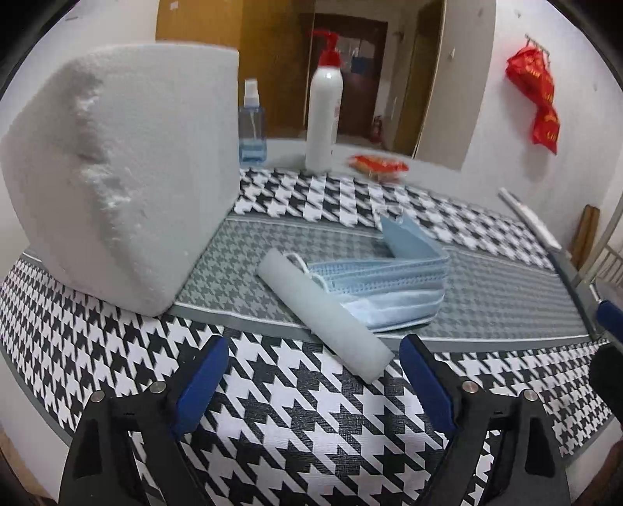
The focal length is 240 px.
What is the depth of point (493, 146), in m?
0.89
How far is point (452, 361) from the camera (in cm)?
13.2
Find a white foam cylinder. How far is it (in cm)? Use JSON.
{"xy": [362, 352], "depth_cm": 12.3}
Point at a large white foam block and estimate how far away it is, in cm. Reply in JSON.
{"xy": [154, 130], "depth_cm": 8.9}
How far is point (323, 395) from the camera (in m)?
0.12
